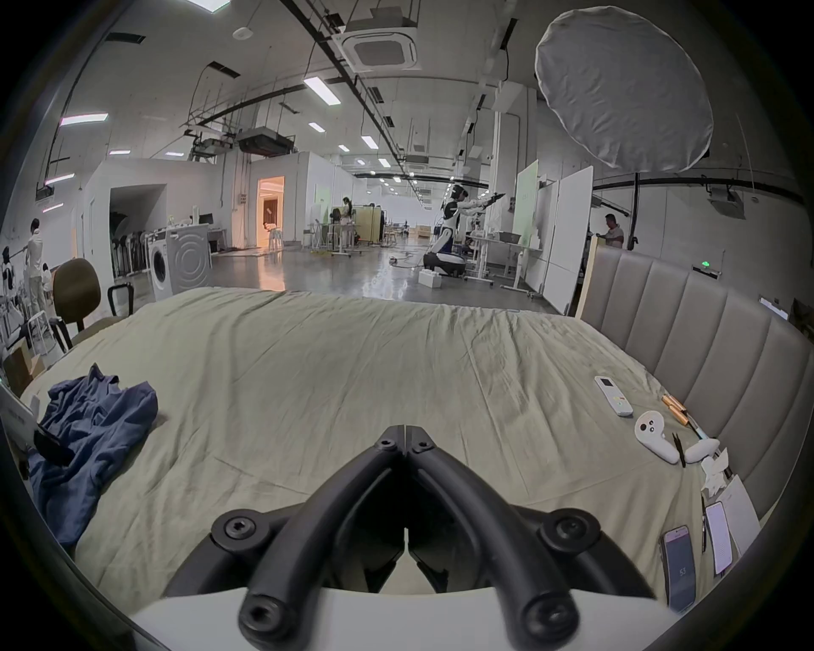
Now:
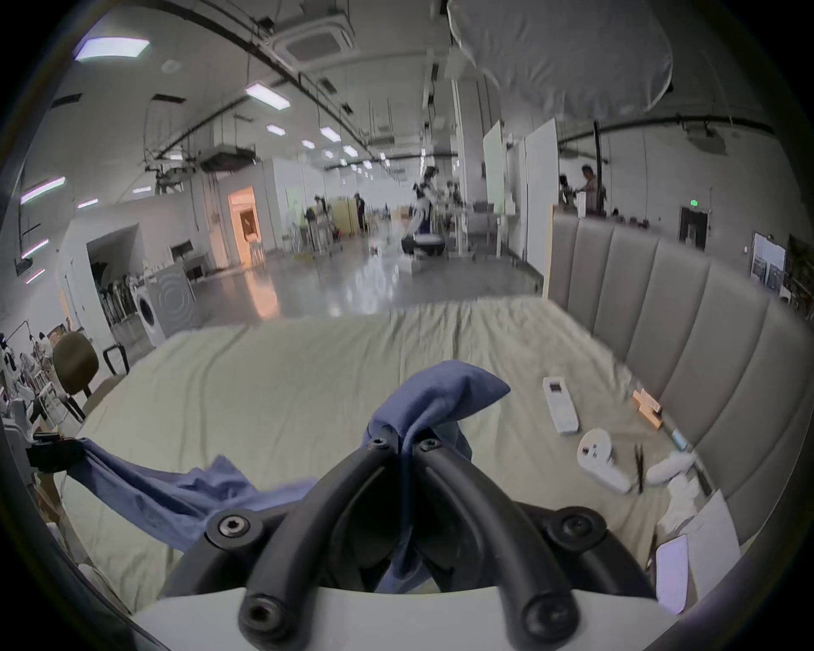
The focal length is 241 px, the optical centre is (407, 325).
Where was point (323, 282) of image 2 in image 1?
[335, 282]
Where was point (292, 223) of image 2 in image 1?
[315, 220]
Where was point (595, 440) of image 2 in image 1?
[651, 418]
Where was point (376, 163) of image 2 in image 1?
[405, 180]
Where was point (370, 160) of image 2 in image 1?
[400, 175]
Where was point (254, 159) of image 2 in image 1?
[291, 149]
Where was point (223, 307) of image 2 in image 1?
[234, 284]
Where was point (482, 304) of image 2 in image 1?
[526, 315]
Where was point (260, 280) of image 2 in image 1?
[272, 268]
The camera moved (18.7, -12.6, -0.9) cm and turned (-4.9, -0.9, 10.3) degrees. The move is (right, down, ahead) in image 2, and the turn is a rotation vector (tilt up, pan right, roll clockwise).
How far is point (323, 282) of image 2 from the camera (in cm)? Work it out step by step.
Same point in image 1: (335, 282)
Lens distortion: small
Corrected for the turn = (335, 282) rotated by (4.9, 0.9, -10.3) degrees = (329, 274)
Parallax in y = 274 - 282 = -8 px, too small to triangulate
Estimated depth ~ 331.4 cm
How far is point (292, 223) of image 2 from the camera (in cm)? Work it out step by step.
Same point in image 1: (315, 220)
Lens distortion: too large to triangulate
Estimated depth ~ 602.8 cm
